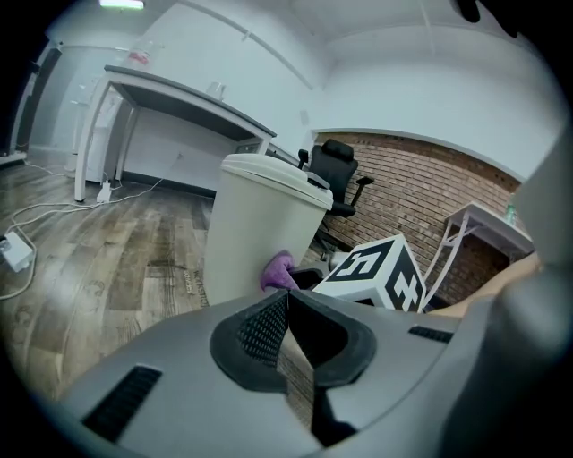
Question: How far do you reckon the office chair at (339, 165) is from point (268, 107)?
Answer: Best guess: 1.15 m.

Question: Is point (376, 150) or is point (284, 117) the farther one from the camera?
Answer: My answer is point (284, 117).

Question: Report the depth value at point (354, 234).
Answer: Point (354, 234) sits about 1.36 m away.

